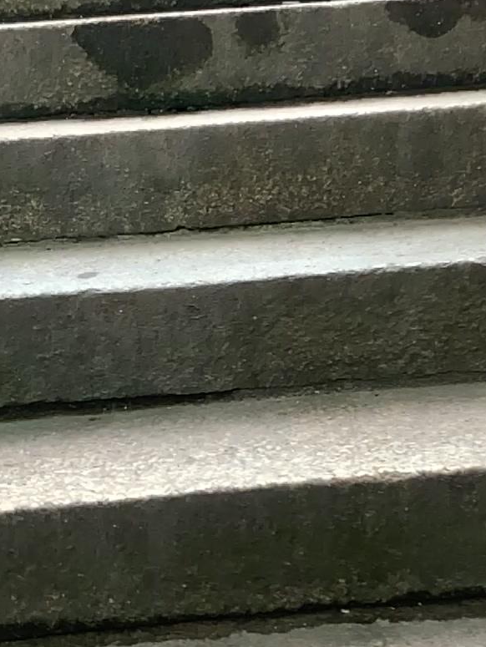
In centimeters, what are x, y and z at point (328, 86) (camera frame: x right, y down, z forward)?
(15, -43, 241)

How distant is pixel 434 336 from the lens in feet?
6.01

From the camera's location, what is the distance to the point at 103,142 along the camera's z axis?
2.16 m

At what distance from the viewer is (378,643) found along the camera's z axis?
4.90ft

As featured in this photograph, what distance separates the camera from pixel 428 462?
61.1 inches

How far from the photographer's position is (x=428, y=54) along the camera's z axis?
7.93ft

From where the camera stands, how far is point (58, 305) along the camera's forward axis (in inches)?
73.2

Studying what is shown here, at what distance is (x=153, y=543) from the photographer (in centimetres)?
157

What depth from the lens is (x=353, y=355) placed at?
1.84 meters

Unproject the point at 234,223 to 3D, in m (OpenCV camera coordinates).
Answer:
(-0.01, -0.16, 2.14)

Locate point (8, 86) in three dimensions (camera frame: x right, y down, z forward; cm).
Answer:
(-42, -43, 244)

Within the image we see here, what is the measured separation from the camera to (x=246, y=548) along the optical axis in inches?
61.9
